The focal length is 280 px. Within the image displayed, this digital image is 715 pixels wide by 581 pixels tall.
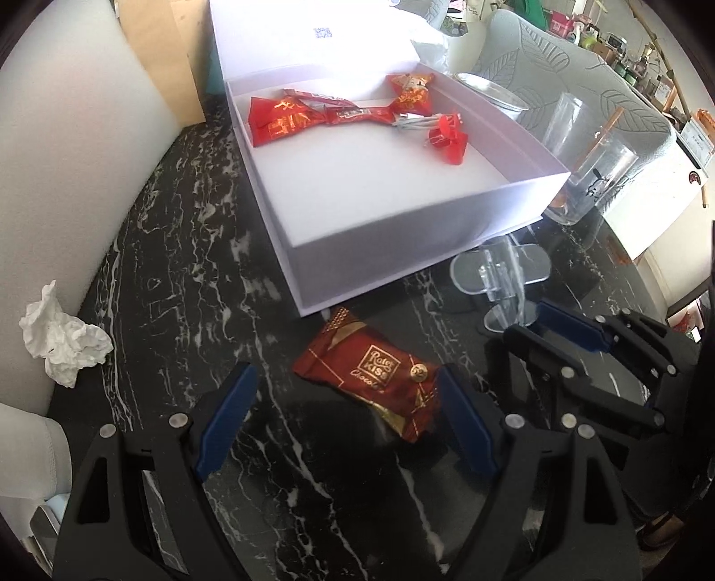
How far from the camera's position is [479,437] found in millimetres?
69

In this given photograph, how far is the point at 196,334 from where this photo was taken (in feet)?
0.448

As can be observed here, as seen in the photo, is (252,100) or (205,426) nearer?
(205,426)

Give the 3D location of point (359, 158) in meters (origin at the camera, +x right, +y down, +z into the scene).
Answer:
(0.009, -0.106, 0.210)

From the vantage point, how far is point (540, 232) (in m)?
0.193

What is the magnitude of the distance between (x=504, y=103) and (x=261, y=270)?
0.952 feet

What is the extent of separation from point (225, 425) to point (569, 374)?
0.144 meters

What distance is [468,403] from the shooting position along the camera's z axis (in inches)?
3.19

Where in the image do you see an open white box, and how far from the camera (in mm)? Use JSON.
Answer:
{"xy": [402, 224], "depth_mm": 114}

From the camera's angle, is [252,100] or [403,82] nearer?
[252,100]

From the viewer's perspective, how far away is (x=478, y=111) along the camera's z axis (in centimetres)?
20.9

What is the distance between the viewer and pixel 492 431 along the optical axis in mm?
66

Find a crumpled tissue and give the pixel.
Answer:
(63,344)

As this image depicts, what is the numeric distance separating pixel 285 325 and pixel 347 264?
50mm

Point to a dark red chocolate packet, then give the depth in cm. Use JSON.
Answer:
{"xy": [373, 373], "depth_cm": 12.4}

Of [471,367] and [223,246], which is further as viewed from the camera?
[223,246]

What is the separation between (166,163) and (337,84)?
0.195 meters

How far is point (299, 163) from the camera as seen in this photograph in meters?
0.202

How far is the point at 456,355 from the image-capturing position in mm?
141

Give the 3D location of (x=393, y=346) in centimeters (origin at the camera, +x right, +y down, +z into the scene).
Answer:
(2.2, 3.0, 13.3)
